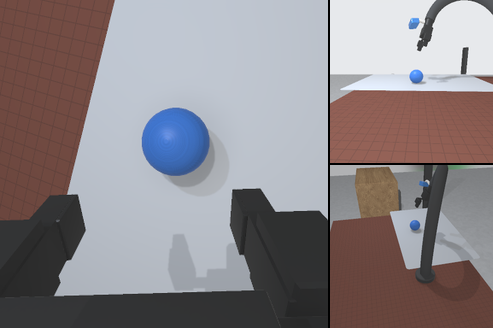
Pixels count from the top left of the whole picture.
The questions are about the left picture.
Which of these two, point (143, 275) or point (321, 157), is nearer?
point (321, 157)

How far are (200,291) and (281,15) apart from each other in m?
0.303

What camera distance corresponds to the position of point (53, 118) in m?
0.321

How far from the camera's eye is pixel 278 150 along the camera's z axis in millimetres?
246

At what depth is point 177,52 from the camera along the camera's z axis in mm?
269

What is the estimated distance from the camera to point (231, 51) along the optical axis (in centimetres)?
25.3

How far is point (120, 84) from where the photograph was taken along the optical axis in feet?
0.956

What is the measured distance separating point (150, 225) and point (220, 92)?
17.0 centimetres

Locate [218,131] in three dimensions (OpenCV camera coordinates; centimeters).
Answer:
(5.9, -3.4, 26.2)

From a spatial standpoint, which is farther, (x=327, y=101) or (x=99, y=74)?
(x=99, y=74)

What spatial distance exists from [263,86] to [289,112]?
3.7cm

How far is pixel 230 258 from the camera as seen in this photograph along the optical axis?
26.7 centimetres

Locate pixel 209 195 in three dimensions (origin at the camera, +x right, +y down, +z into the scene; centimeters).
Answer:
(5.1, 3.4, 26.9)

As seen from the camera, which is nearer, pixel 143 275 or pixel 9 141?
pixel 143 275

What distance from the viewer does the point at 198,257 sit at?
277 mm

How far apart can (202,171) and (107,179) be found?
0.118m

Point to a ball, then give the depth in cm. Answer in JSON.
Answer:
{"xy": [175, 142], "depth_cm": 20.9}

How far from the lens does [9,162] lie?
1.136 feet
